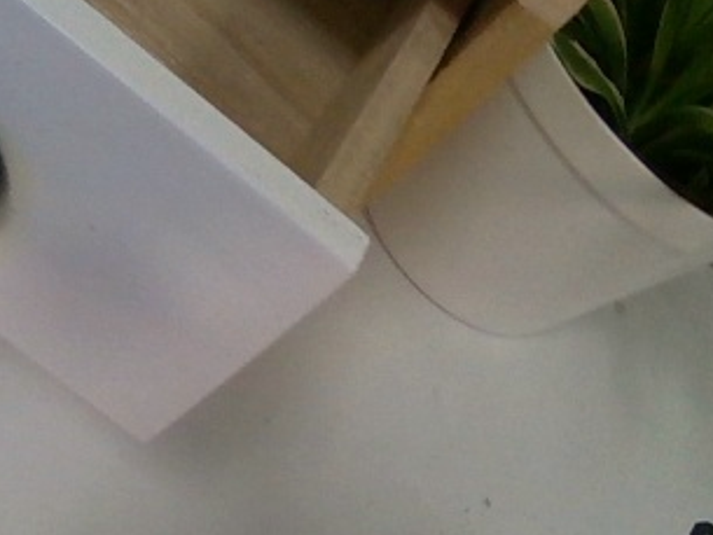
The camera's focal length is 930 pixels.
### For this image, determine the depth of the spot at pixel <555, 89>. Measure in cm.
35.7 cm

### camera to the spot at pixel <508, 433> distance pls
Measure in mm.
448 mm

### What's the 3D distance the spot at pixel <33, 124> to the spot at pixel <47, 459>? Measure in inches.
7.4 in

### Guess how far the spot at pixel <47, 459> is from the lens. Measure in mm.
301 mm

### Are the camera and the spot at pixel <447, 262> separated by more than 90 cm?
no

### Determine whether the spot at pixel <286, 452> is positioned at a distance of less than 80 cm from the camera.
yes

